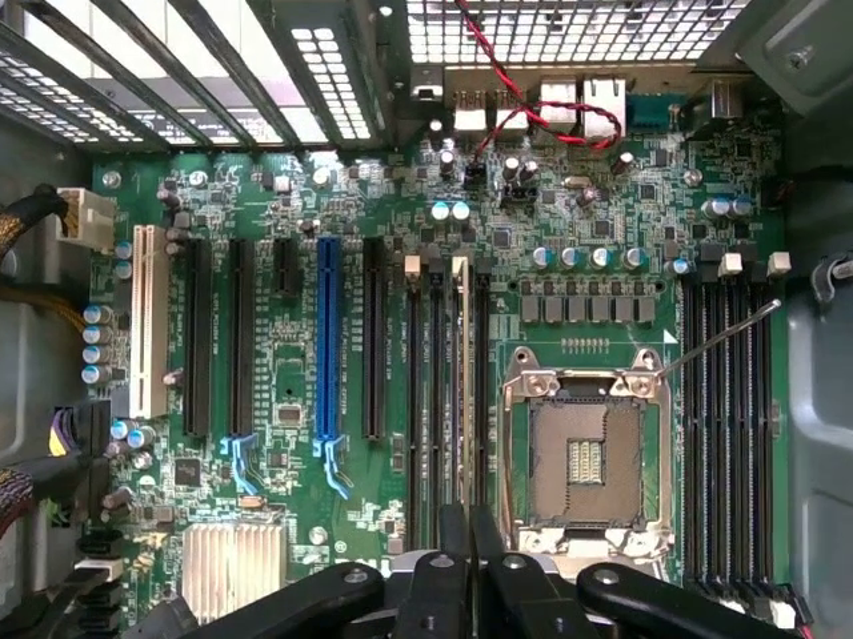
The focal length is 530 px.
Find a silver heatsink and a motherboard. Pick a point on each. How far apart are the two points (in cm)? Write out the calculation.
Silver heatsink: at (235, 562), depth: about 23.5 cm
Motherboard: at (341, 345), depth: about 24.1 cm
Difference in the image plane: about 10.9 cm
Depth difference = 24.1 - 23.5 = 0.6 cm
Straight-line distance = sqrt(difference in the image plane^2 + depth difference^2) = sqrt(10.9^2 + 0.6^2) = 10.9 cm
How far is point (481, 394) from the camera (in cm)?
23.6
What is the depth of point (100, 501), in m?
0.23
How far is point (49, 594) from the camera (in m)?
0.23
